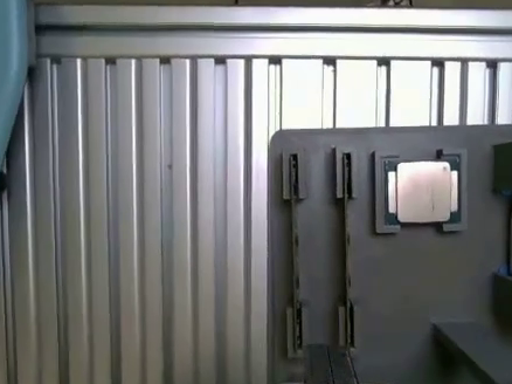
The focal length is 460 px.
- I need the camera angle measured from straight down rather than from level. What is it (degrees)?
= 5
